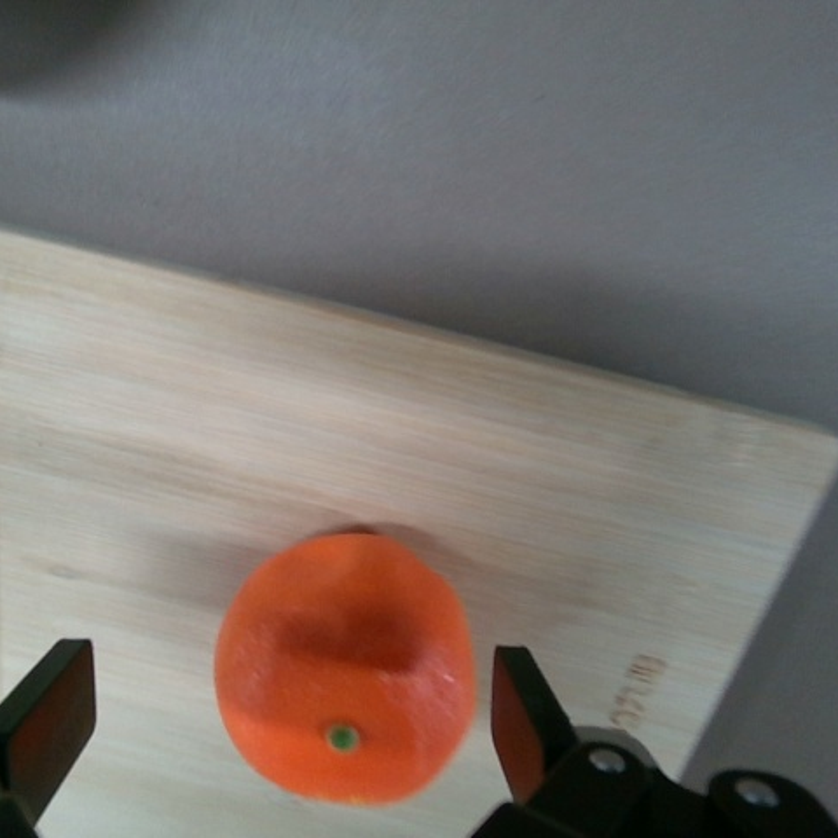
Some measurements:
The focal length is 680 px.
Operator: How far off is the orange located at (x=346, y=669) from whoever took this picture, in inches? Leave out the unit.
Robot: 6.7
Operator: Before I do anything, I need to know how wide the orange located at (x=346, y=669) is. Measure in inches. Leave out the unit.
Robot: 2.7
